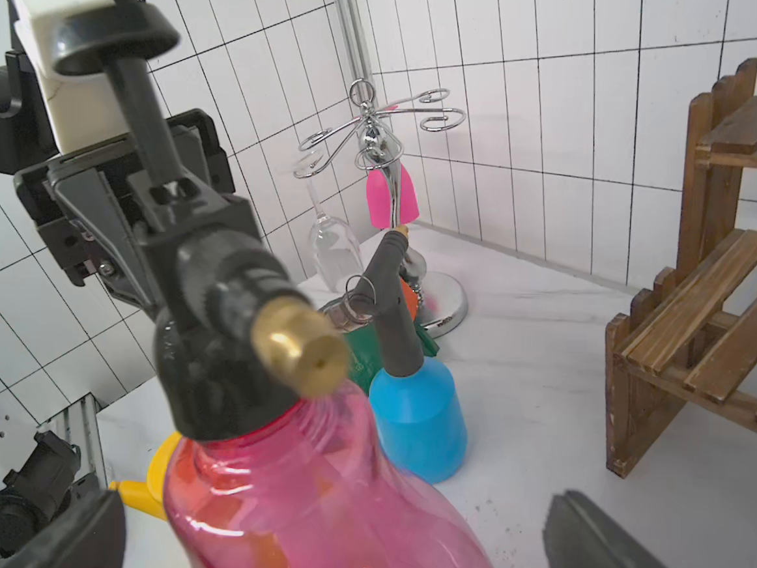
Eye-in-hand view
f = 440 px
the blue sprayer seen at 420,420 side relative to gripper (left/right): right
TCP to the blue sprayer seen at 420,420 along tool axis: 25.9 centimeters
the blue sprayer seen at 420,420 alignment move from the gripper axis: right 8.1 centimeters; down 23.3 centimeters
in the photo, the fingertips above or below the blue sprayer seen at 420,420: below
